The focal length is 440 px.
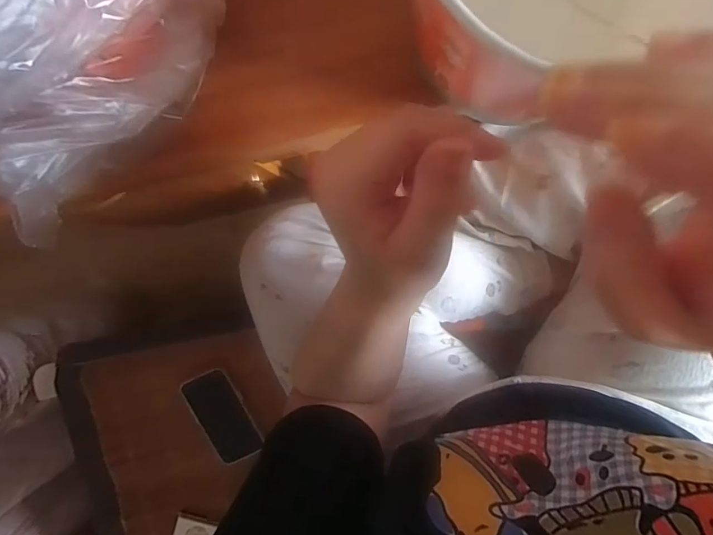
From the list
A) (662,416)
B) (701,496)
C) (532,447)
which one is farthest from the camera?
(662,416)

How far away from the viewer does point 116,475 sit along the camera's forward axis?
0.667 meters

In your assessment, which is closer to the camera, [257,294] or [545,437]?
[545,437]

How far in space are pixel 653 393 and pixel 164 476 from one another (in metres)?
0.676

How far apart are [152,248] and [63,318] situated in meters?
0.261

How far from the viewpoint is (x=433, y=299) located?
0.500 meters

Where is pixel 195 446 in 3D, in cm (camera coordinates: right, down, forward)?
(-24.9, 27.7, 67.6)

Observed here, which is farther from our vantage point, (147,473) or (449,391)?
(147,473)

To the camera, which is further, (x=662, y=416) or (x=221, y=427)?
(x=221, y=427)

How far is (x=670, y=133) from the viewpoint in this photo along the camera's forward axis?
96mm

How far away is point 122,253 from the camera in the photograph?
0.953 metres

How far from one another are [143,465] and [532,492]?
601mm

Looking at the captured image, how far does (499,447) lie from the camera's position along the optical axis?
0.339 m

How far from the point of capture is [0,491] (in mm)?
715

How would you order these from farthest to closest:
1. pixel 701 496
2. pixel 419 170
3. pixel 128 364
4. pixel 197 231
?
pixel 197 231 → pixel 128 364 → pixel 701 496 → pixel 419 170

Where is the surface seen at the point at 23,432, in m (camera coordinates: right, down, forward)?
(-0.554, 0.275, 0.725)

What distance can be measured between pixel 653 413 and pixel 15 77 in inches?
21.93

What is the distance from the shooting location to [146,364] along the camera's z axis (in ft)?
2.211

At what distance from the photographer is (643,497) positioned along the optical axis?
265 mm

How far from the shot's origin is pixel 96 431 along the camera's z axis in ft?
2.184

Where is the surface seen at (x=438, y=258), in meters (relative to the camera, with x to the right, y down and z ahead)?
(0.040, -0.004, 0.215)

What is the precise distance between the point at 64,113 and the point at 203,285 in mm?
867

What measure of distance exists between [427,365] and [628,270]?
370 mm
